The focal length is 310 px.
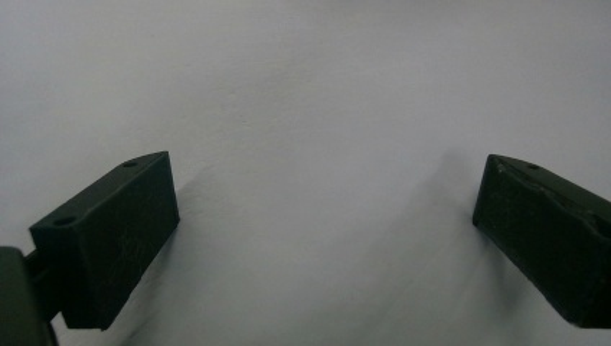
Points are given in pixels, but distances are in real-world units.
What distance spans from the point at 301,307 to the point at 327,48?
0.10 m

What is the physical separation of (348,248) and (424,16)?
0.351ft

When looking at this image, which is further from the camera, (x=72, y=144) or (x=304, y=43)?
(x=304, y=43)

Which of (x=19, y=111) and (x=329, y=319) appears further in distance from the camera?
(x=19, y=111)

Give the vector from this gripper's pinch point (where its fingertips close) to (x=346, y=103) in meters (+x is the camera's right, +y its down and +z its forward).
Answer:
(0.005, -0.028, 0.005)

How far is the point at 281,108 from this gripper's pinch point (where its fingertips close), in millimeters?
32

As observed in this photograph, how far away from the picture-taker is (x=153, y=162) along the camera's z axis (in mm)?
77

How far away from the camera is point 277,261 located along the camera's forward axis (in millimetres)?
93

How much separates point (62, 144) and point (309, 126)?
8.6cm

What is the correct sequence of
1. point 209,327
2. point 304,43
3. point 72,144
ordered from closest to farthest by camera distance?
point 209,327
point 72,144
point 304,43

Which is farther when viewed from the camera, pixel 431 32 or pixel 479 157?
pixel 431 32

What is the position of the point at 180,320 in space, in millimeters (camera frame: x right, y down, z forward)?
(-34, 41, 86)

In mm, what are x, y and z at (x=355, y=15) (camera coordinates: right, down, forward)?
(21, -68, 135)

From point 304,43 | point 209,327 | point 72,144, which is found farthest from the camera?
point 304,43

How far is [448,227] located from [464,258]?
10 millimetres

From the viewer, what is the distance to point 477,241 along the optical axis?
9.6cm

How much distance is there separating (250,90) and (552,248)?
0.10 m

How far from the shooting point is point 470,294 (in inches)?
3.54

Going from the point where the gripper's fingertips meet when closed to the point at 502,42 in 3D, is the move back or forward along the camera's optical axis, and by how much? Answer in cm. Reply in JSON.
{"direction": "forward", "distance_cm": 1.9}

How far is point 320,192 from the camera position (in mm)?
102

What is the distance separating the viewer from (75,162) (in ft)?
0.34

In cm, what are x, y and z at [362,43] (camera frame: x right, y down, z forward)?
(2.3, -5.3, 12.8)

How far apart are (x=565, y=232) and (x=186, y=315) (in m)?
0.09

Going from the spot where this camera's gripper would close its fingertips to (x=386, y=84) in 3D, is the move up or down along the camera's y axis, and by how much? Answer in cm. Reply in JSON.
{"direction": "up", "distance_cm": 3.6}

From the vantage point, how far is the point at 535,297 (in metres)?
0.09

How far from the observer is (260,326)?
86 millimetres

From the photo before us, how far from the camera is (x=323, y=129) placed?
0.366 ft
